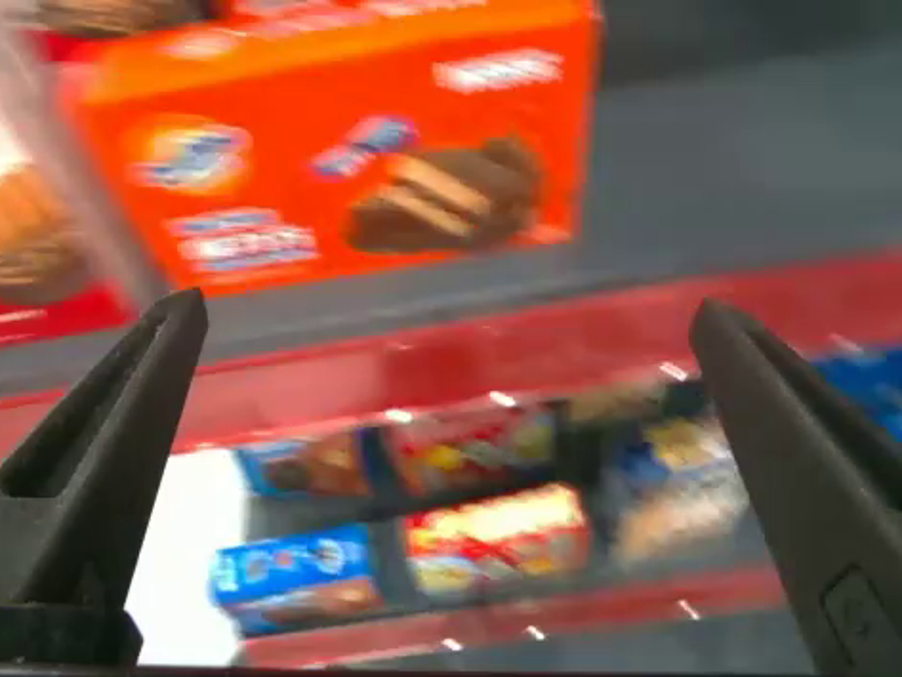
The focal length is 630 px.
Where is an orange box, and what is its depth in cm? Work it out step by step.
Pixel: (336, 140)
Edge pixels: (104, 173), (590, 98)
Size in the image = sqrt((590 - 104)^2 + (173 - 98)^2) = 492 px
Physical size ≈ 17.6 cm
Depth = focal length * physical size / size in the image = 630 * 17.6 / 492 = 22.5 cm
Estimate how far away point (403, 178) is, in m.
0.24
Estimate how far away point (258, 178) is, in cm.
23.4
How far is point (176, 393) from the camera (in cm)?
11.3
